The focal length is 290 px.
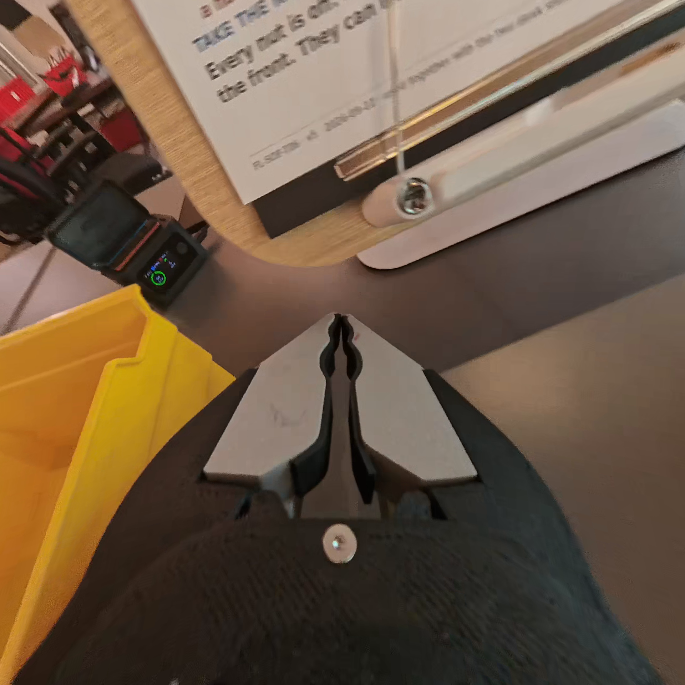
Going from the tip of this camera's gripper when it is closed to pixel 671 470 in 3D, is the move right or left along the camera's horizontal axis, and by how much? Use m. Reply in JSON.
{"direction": "right", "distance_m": 0.129}

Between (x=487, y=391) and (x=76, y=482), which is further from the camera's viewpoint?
(x=487, y=391)

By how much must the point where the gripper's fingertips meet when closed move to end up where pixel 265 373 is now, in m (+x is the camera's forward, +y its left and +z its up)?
(-0.058, 0.025, -0.025)

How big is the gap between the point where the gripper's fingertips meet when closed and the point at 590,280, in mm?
137

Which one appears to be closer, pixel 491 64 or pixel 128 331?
pixel 491 64

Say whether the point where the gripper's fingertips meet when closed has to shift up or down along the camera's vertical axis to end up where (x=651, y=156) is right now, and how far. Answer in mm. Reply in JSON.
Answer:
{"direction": "up", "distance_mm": 98}

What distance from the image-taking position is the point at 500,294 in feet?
0.563

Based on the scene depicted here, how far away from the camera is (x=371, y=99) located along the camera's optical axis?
0.330 ft

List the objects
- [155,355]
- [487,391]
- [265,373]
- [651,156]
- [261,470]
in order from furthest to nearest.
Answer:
[651,156] → [487,391] → [155,355] → [265,373] → [261,470]

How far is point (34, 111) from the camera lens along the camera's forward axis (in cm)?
172.3

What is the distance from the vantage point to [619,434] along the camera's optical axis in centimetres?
12.3

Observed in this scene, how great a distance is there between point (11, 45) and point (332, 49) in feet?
26.696

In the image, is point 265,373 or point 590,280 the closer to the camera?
point 265,373

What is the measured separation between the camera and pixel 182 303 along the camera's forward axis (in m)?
0.281

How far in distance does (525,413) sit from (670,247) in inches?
4.70

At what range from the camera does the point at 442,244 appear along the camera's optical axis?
7.85 inches

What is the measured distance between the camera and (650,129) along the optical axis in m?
0.184

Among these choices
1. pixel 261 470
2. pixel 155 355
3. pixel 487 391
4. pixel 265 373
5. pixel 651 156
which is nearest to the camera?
pixel 261 470

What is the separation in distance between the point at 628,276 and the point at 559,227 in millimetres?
49

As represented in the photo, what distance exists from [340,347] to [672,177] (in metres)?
0.219

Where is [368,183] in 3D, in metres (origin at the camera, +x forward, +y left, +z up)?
(0.110, -0.010, 0.061)

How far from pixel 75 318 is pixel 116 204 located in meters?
0.202

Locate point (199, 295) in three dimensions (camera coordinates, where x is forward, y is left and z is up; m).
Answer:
(0.277, 0.138, 0.045)

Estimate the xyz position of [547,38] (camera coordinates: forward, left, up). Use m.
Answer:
(0.095, -0.068, 0.100)

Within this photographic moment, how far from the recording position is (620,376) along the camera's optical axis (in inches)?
5.22

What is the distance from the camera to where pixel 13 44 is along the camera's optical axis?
448.2 cm

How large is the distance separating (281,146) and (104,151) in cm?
262.1
